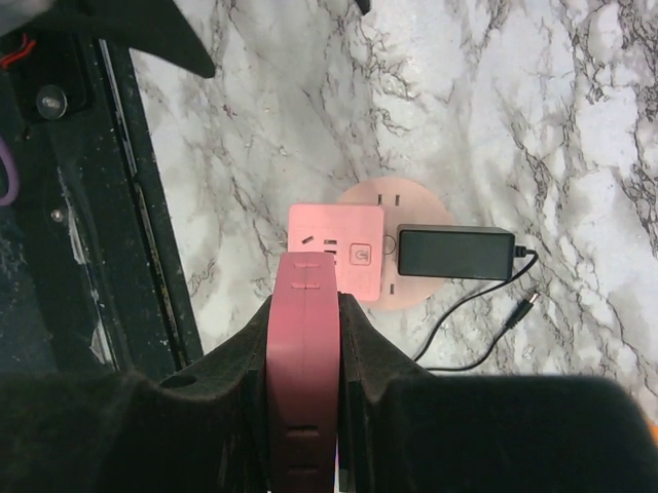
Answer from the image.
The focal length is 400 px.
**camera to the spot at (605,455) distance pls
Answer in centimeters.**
3.0

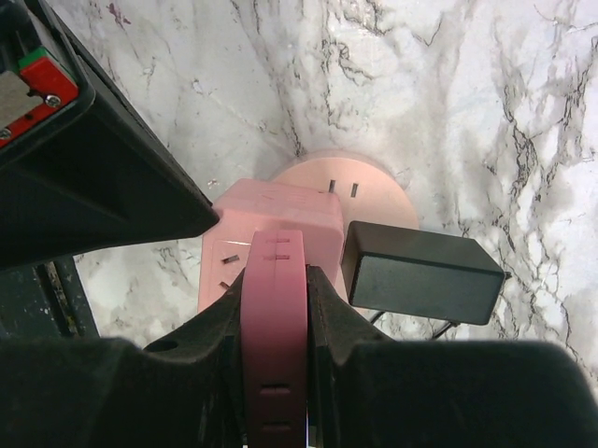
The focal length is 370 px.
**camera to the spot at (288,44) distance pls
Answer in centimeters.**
20.8

